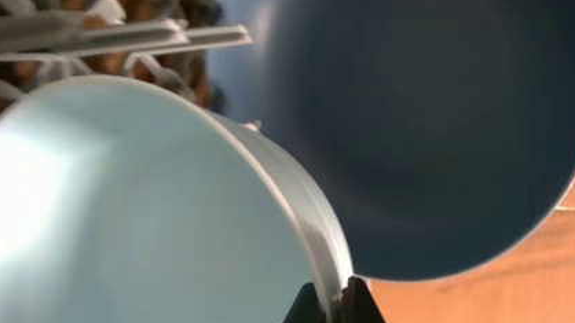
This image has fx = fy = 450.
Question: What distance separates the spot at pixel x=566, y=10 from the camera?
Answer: 6.4 inches

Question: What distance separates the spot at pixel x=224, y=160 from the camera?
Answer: 4.9 inches

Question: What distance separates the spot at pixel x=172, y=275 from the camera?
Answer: 5.4 inches

